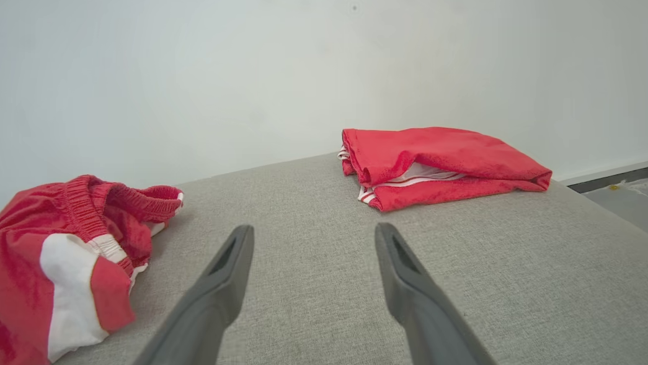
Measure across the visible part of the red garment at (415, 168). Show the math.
Physical span ≈ 21.8 cm
Endpoints: (343, 170), (543, 166)
Apparent span = √((543 - 343)² + (170 - 166)²) = 200 px
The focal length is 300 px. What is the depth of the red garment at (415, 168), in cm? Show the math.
Depth = focal length × physical span / apparent span = 300 × 21.8 / 200 = 32.7 cm
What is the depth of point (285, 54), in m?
0.560
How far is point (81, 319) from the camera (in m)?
0.198
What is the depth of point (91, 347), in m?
0.215
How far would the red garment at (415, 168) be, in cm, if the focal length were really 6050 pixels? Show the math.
Depth = focal length × physical span / apparent span = 6050 × 21.8 / 200 = 659.5 cm
